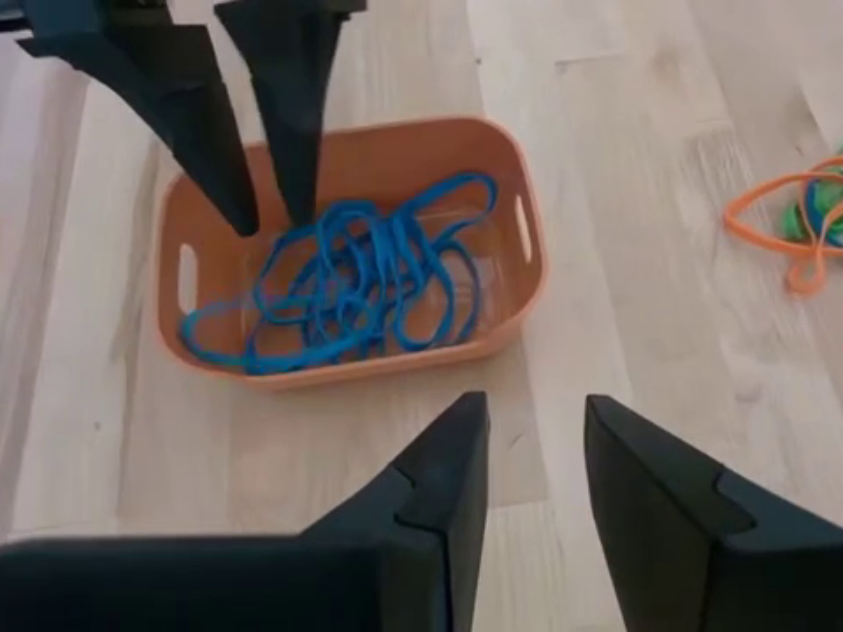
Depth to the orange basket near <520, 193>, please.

about 252 millimeters

